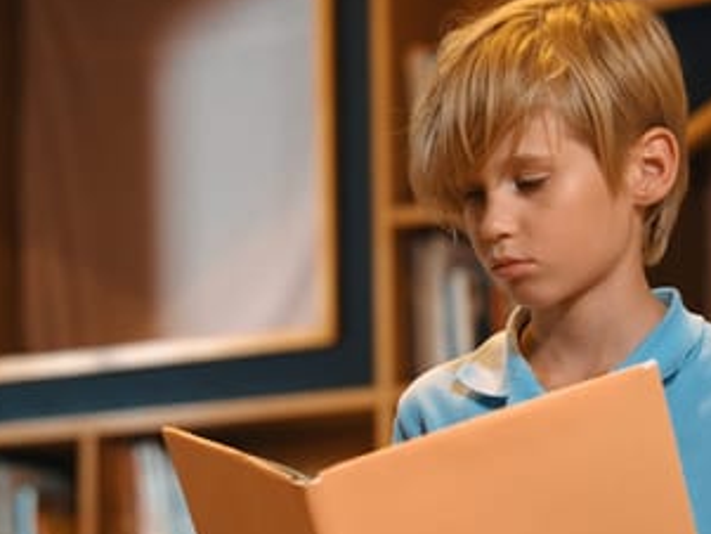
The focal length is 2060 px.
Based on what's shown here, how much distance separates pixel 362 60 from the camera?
362cm

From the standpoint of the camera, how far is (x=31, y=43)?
4.21 meters

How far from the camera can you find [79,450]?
149 inches

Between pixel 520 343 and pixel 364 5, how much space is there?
2382 mm

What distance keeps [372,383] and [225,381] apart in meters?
0.30

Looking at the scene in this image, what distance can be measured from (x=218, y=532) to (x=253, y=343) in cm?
240

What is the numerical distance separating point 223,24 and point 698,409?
9.40ft

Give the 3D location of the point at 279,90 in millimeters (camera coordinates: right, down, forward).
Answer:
(-143, -332, 3896)

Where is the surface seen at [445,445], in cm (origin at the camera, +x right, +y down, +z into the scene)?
(5, 10, 110)

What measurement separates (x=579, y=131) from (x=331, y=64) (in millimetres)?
2454

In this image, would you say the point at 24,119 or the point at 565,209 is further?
the point at 24,119

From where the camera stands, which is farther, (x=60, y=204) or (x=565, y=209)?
(x=60, y=204)

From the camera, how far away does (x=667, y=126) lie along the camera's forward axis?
1253 mm

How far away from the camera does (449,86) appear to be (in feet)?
4.03

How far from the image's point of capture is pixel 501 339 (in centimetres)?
129

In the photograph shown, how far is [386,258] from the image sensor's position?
353 cm

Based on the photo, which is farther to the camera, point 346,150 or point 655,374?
point 346,150

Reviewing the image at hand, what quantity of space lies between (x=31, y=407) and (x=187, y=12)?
0.83 meters

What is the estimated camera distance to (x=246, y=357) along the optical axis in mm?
3652

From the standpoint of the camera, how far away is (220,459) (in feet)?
3.89

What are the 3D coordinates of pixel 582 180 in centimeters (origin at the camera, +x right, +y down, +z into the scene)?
(13, -5, 120)
